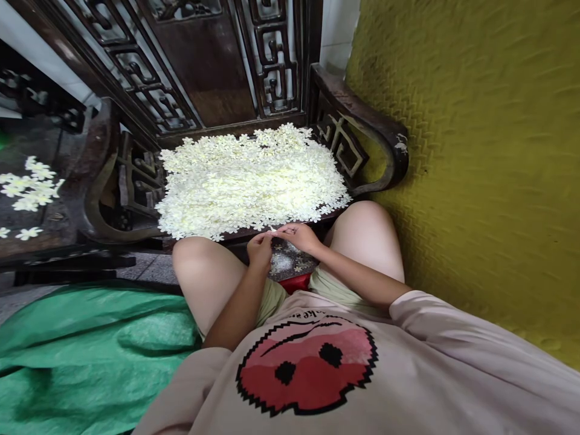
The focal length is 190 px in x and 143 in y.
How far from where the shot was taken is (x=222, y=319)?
12.94 inches

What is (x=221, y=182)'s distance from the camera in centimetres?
46.2

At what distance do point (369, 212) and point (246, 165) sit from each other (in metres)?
0.36

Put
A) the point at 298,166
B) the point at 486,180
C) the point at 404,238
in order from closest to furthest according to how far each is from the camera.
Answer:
the point at 486,180, the point at 404,238, the point at 298,166

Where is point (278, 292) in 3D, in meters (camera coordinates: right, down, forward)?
(-0.027, 0.222, 0.428)

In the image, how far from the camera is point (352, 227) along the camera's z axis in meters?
0.45

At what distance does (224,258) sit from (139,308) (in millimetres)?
391

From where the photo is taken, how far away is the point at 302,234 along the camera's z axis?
0.41 m

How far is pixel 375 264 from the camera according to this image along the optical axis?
416mm

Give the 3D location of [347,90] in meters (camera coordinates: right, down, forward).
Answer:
(0.142, -0.418, 0.477)

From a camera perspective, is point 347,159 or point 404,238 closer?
point 404,238

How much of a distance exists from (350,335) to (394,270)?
22.4cm

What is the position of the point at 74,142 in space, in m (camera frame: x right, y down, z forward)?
(-0.525, -0.243, 0.449)

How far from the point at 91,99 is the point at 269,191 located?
2.034 ft

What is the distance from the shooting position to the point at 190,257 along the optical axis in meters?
0.39

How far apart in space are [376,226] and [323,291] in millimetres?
220

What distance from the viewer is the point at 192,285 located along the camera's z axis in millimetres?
373

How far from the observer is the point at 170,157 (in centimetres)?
64.5

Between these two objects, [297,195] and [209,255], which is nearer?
[209,255]

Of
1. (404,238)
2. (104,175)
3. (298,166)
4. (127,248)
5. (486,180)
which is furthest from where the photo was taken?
(127,248)

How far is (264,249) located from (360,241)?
0.711 ft

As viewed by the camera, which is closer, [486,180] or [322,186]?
[486,180]

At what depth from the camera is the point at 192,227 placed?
51.9 centimetres
